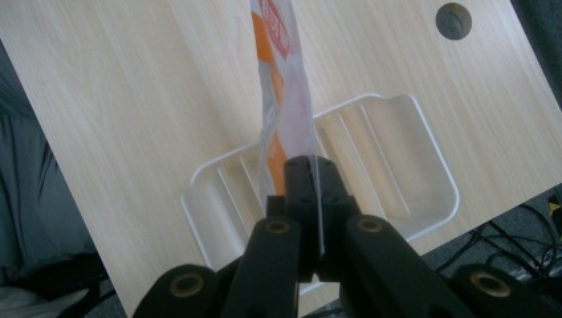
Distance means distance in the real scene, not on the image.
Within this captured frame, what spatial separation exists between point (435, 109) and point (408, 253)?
1.151ft

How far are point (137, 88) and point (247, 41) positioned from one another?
0.141m

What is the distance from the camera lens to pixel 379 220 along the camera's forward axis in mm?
76

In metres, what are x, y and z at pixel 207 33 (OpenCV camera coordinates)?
(-0.088, -0.151, 0.346)

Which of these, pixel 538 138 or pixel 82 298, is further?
pixel 82 298

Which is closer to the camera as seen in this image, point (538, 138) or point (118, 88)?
point (118, 88)

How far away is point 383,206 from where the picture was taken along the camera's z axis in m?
0.347

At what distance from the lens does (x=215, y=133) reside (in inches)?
13.38

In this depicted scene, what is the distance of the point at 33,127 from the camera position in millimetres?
388

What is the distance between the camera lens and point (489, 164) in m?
0.361

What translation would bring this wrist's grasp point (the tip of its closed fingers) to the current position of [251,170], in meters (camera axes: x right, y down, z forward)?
(-0.043, 0.007, 0.227)

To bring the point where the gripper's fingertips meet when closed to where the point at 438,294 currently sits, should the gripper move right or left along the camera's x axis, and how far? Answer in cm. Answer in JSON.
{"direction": "right", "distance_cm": 1.9}

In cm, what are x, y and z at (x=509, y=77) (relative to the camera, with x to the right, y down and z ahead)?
(29.5, -10.5, 36.8)

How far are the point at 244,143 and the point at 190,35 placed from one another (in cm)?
14.6

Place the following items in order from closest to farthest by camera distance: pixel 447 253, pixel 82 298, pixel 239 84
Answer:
pixel 239 84, pixel 82 298, pixel 447 253

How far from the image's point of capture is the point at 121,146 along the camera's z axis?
332 millimetres

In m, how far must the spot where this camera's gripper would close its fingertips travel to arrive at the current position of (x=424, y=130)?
0.207

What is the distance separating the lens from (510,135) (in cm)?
36.5

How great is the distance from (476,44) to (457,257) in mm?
895

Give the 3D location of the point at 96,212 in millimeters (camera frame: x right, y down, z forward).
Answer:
(-209, 61, 325)

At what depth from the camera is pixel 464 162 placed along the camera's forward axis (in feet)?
1.178

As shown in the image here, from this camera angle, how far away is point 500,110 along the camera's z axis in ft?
1.199

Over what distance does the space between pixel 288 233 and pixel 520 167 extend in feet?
1.382

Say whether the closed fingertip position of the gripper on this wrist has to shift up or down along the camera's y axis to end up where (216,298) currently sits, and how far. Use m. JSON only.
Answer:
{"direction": "down", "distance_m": 0.021}

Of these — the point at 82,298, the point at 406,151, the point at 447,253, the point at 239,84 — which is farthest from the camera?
the point at 447,253

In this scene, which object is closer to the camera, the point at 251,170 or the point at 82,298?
the point at 251,170

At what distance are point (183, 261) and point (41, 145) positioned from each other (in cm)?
25.9
